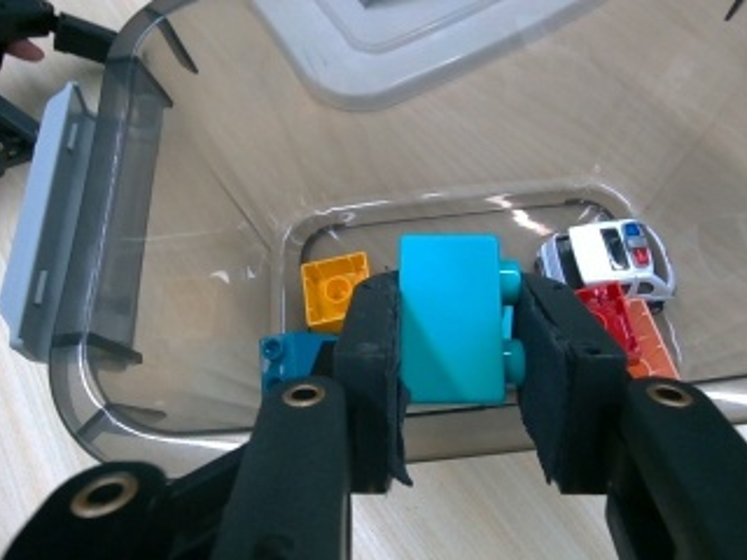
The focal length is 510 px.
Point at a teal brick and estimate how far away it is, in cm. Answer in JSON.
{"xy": [451, 316], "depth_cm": 9.8}
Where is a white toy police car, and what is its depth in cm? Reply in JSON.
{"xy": [619, 260], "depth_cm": 22.2}
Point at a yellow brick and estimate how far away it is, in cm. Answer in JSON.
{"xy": [334, 285], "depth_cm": 24.7}
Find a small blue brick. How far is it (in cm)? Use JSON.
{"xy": [285, 351], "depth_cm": 21.6}
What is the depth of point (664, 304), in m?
0.25
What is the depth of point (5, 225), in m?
0.29
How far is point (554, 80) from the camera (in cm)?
24.7
